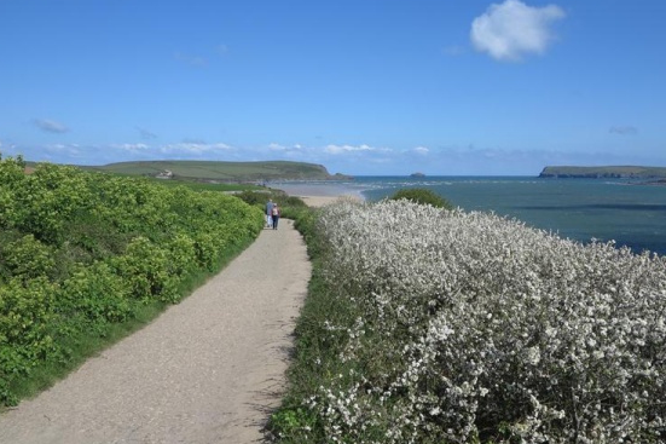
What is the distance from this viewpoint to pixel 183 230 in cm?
1783

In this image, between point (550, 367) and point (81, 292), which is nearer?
point (550, 367)

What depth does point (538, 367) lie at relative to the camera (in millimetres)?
5509

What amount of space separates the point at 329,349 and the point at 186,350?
273 cm

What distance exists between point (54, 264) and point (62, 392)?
12.0 feet

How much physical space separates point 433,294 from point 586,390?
15.7 feet

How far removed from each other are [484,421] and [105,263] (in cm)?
878

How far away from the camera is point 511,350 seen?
579cm

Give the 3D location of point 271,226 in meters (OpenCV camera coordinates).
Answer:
(-3.49, 0.28, 33.07)

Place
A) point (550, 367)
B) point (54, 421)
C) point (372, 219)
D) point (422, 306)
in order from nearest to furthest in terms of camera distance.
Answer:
point (550, 367), point (54, 421), point (422, 306), point (372, 219)

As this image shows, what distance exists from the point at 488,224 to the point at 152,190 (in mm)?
11539

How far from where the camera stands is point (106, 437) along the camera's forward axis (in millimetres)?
6780

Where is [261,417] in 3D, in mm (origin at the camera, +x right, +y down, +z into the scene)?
(-884, 2430, 7221)

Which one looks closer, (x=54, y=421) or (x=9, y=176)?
(x=54, y=421)

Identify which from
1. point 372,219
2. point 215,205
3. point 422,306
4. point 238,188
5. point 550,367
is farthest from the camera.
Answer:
point 238,188

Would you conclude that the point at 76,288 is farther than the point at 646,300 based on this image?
Yes

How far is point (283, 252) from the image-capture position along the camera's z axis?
22.7 m

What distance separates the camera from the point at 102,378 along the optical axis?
859 centimetres

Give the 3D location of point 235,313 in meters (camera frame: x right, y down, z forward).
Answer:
(-2.10, 1.97, 12.53)

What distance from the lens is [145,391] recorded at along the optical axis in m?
8.15

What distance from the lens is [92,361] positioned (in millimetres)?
9293

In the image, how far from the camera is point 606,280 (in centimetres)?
855

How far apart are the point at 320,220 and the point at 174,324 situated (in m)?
15.8
